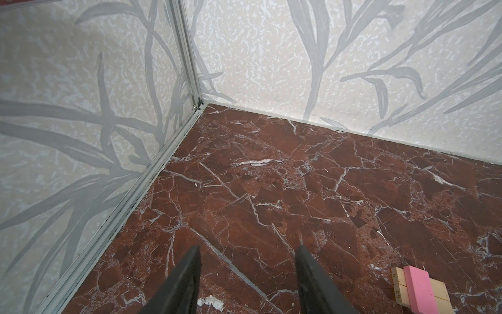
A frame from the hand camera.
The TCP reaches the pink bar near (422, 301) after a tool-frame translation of 0.26 m right, 0.22 m down and 0.08 m forward.
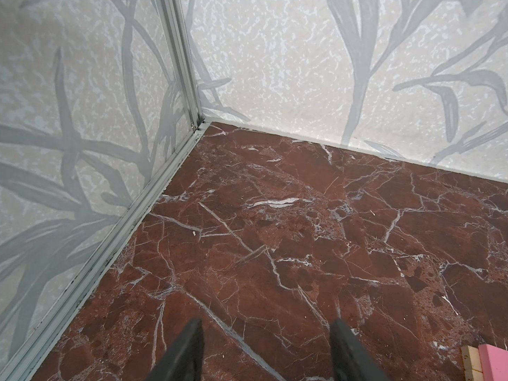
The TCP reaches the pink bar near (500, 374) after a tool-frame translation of 0.27 m right, 0.20 m down and 0.09 m forward.
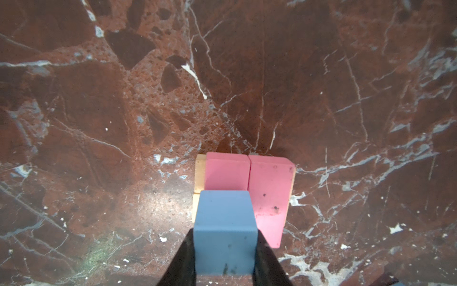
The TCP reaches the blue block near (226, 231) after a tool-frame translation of 0.00 m right, 0.02 m up and 0.01 m back.
